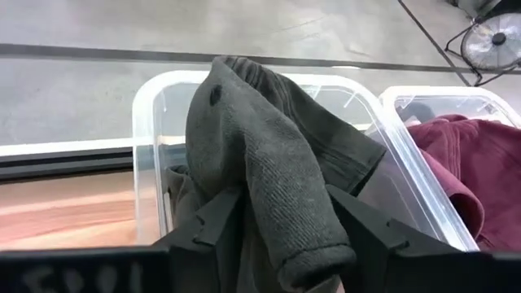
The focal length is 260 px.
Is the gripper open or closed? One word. Closed
How close are the fingertips to the spot seen at (260,139), distance-wise? A rough figure will do. Tell me briefly. About 0.03 m.
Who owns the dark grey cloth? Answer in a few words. Can't tell from the photo.
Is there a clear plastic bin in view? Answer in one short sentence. Yes, there is a clear plastic bin in view.
